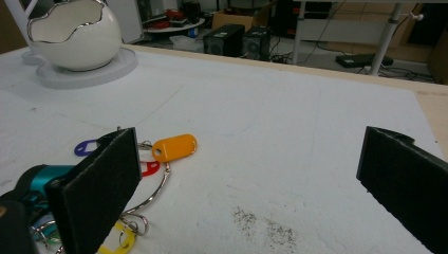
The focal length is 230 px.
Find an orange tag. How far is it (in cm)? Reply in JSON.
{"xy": [171, 148], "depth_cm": 22.2}
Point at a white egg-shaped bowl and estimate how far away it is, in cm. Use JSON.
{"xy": [75, 34], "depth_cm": 33.2}
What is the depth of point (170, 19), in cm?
270.0
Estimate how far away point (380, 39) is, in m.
1.570
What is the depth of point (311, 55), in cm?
216.7
